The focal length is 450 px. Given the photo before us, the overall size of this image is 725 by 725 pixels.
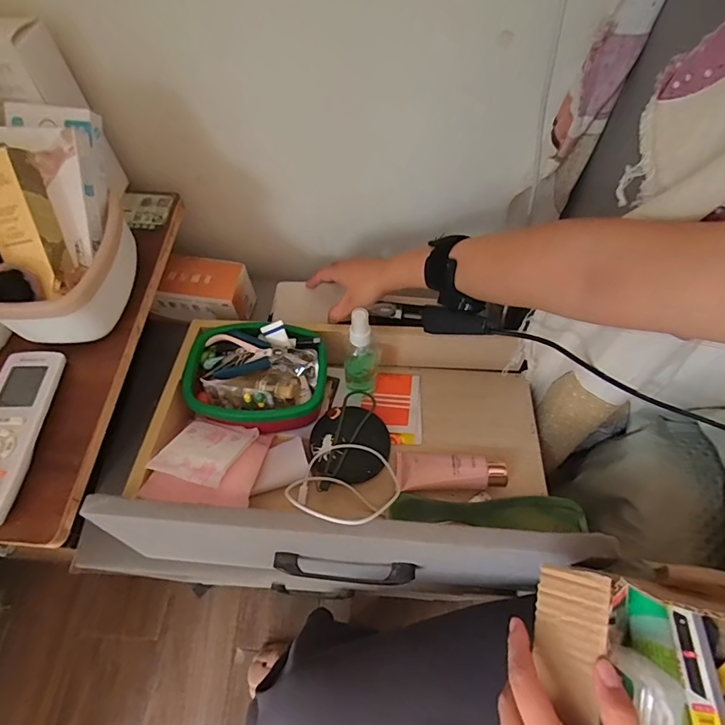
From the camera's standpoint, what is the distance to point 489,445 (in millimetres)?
532

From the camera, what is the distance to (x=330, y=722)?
0.331 m

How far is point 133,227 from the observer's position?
1.684 ft

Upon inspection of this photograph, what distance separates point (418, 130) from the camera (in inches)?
21.24

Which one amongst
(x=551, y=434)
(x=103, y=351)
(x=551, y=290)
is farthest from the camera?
(x=551, y=434)

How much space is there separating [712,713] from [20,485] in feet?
1.687

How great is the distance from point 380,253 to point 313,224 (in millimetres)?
105

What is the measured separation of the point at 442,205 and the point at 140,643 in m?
0.946

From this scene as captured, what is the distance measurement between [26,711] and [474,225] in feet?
3.693

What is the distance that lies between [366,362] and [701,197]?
36.0cm

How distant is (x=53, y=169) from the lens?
39.3 cm

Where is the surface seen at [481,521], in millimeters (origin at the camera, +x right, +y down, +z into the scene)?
(125, 167, 471)

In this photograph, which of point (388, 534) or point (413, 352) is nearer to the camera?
point (388, 534)

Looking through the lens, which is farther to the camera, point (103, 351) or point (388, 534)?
point (103, 351)

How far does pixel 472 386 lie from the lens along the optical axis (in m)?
0.584

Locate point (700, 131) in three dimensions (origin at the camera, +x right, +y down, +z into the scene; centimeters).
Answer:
(20.6, -14.1, 28.4)

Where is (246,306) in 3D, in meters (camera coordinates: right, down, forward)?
(-0.159, -0.075, 0.614)

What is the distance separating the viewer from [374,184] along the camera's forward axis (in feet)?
2.043

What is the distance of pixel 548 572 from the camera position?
31.0 centimetres

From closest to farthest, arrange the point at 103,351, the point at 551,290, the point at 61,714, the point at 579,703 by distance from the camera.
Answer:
the point at 579,703
the point at 551,290
the point at 103,351
the point at 61,714

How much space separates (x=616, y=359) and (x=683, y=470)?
20.8 centimetres

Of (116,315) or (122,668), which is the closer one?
(116,315)

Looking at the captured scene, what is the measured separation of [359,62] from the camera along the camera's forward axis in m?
0.496
